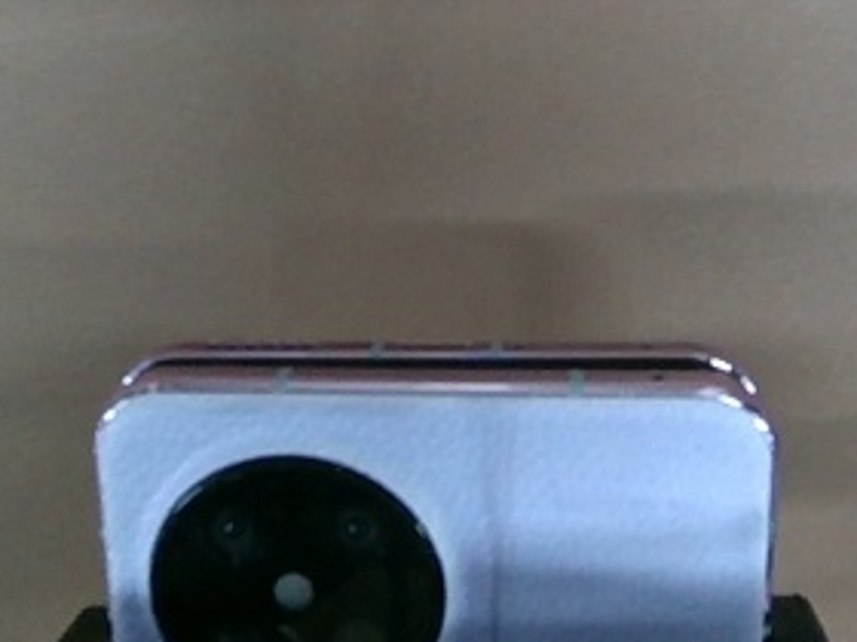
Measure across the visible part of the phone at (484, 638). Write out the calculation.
Physical size ≈ 7.2 cm
Opposite edges: (114, 638), (760, 638)
Size in pixels = 760 − 114 = 646 px
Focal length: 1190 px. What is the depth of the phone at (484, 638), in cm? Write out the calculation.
Depth = focal length × physical size / size in pixels = 1190 × 7.2 / 646 = 13.3 cm
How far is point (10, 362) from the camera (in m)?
0.202
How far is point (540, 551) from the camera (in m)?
0.129
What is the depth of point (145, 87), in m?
0.186
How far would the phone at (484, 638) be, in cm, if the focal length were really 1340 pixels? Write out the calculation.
Depth = focal length × physical size / size in pixels = 1340 × 7.2 / 646 = 14.9 cm
